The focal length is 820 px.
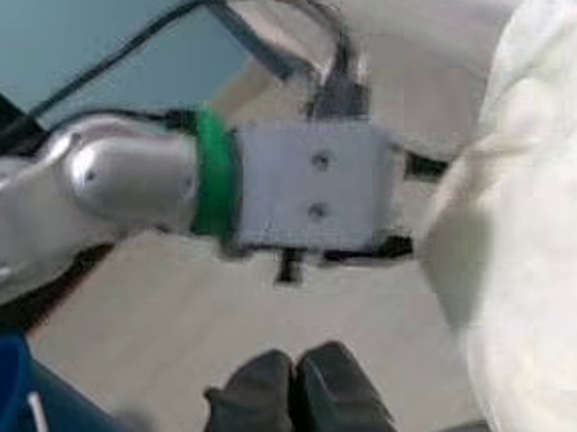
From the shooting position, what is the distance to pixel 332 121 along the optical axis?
0.301 meters

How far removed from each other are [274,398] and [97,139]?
236 millimetres

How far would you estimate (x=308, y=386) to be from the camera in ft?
0.280

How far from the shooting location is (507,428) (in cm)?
28.0

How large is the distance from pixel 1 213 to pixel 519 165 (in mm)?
196

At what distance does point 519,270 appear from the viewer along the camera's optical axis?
300 millimetres

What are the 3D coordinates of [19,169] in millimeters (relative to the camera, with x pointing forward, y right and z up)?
(299, -100, 17)

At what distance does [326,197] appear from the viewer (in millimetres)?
306

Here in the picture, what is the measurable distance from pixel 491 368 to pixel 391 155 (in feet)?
0.275

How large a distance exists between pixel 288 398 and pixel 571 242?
0.221 meters

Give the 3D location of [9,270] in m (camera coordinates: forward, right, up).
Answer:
(0.308, -0.108, -0.021)

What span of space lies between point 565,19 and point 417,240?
0.102 m

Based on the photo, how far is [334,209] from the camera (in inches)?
12.05

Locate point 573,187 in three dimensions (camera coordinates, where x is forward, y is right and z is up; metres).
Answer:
(0.295, 0.098, 0.009)

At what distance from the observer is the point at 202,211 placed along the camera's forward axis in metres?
0.316

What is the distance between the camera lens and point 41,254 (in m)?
0.308

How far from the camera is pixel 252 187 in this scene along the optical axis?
0.312m
